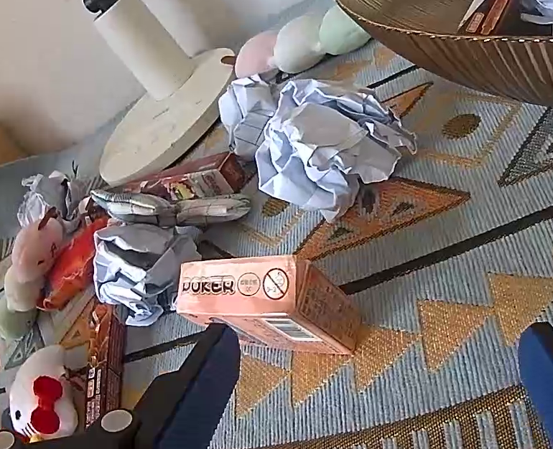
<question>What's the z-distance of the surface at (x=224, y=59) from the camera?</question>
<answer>Approximately 33.7cm.</answer>
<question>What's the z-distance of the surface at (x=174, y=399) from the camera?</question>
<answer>Approximately 8.7cm.</answer>
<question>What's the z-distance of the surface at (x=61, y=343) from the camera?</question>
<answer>Approximately 28.4cm.</answer>
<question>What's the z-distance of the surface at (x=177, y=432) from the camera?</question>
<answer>Approximately 8.2cm.</answer>
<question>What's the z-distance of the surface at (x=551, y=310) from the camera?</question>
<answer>Approximately 11.9cm.</answer>
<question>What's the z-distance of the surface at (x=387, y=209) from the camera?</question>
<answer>Approximately 18.6cm.</answer>
